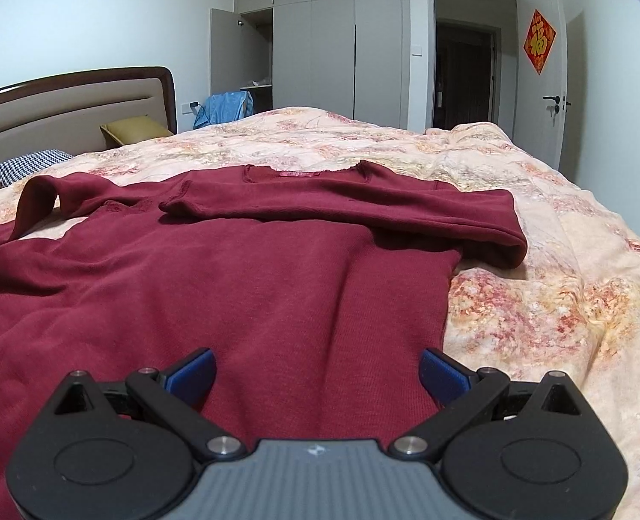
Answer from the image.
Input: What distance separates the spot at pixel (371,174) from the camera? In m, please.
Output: Approx. 0.42 m
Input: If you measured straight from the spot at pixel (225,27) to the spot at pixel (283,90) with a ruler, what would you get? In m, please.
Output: Approx. 0.99 m
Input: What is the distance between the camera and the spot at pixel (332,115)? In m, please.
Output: Approx. 1.60 m
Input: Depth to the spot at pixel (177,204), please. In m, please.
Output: Approx. 0.30 m
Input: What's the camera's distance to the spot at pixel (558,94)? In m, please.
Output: Approx. 1.43 m
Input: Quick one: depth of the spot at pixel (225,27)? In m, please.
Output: Approx. 2.48 m
